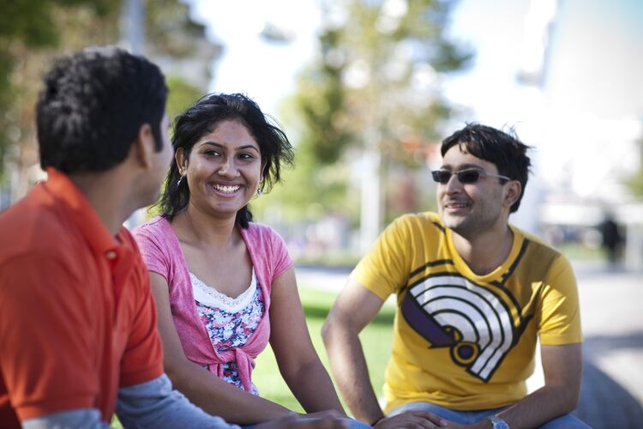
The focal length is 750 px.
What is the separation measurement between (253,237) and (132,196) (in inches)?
45.3

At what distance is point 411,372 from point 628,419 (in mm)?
2606

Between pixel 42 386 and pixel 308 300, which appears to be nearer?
pixel 42 386

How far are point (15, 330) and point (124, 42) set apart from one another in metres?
11.1

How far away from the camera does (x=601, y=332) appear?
10.6 meters

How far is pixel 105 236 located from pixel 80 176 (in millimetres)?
173

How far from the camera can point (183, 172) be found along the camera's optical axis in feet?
10.2

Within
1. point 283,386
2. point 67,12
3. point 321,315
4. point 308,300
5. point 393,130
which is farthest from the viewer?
point 393,130

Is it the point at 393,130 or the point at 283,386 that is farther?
the point at 393,130

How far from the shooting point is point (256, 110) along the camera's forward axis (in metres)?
3.06

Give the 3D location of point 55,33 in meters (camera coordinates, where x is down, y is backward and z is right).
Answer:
(-3.74, -15.38, -5.49)

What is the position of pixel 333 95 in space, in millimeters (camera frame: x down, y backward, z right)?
(-4897, -30750, 513)

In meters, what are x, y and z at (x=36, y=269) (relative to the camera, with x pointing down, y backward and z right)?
(0.12, -1.67, -0.64)

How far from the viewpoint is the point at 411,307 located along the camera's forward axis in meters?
3.60

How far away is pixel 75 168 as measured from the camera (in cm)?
187

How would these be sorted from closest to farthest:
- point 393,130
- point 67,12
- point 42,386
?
point 42,386, point 67,12, point 393,130

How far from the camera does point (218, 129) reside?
2.98 metres

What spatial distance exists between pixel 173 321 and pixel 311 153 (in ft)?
93.9

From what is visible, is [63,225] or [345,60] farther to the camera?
[345,60]

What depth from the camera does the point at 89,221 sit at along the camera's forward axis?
1.83 m

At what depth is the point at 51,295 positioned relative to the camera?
167cm

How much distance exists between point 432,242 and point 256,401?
141 cm

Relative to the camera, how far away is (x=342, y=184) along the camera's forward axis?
46.4 meters
